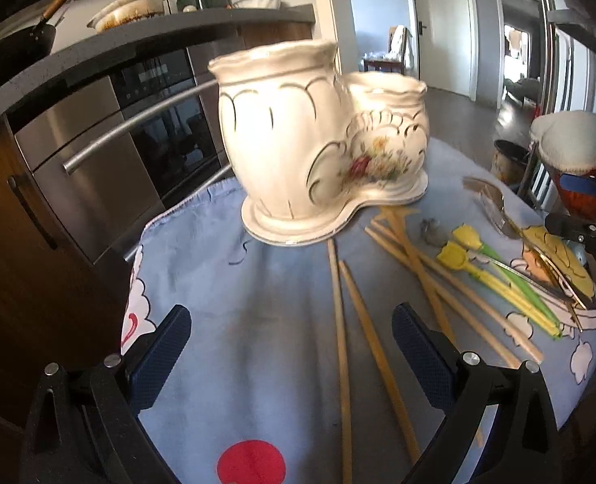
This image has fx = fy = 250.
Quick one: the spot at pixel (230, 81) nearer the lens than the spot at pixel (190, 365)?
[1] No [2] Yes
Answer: [2]
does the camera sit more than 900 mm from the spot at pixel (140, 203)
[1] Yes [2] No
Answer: [2]
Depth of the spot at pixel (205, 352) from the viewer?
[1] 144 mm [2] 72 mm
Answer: [1]
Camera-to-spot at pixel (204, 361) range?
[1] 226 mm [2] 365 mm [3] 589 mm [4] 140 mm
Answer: [4]
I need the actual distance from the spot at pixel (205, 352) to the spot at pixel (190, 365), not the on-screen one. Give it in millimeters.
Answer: 14 mm
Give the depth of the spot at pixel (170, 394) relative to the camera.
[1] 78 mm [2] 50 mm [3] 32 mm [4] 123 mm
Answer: [4]
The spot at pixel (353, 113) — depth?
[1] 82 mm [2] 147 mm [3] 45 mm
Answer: [2]
